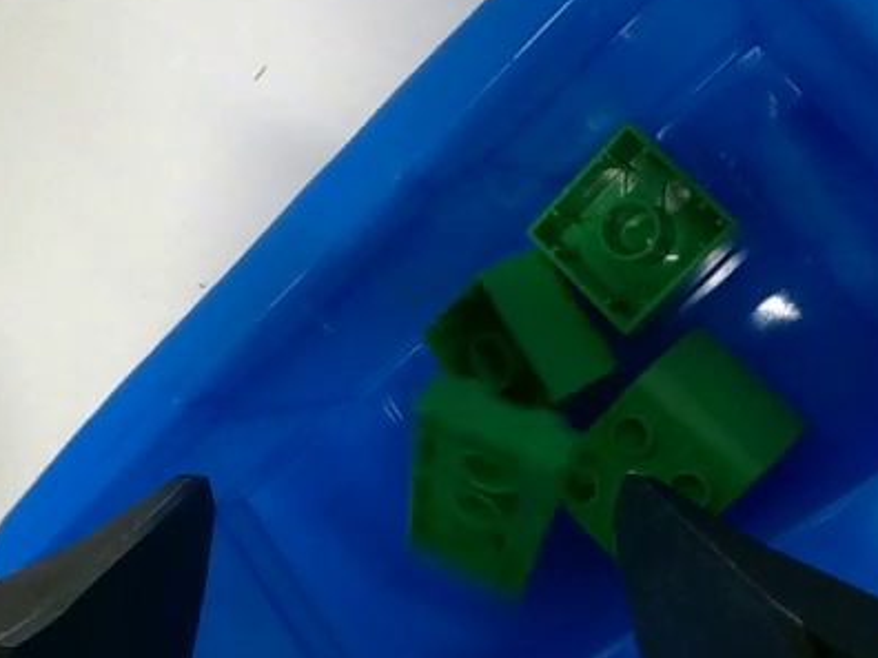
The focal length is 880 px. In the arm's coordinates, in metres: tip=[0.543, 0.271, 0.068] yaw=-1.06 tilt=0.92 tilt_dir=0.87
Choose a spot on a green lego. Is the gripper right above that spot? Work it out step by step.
Green lego: pixel (630, 229)
Going straight down, the gripper lands at: (484, 468)
Error right in the image ≈ 0.027 m
Error up in the image ≈ 0.050 m
Image right, in the arm's axes = (cos(yaw), sin(yaw)) = (cos(-1.06), sin(-1.06)) = (0.489, -0.872)
Image up, in the arm's axes = (-sin(yaw), cos(yaw)) = (0.872, 0.489)
Move = error right · image right + error up · image up = 0.027 · (0.489, -0.872) + 0.050 · (0.872, 0.489) = (0.057, 0.001) m
Target = tip + move = (0.543, 0.271) + (0.057, 0.001) = (0.600, 0.272) m
Length of the move = √(0.057² + 0.001²) = 0.057 m
Lined up (within 0.02 m)? 0.057 ≥ 0.02, so no
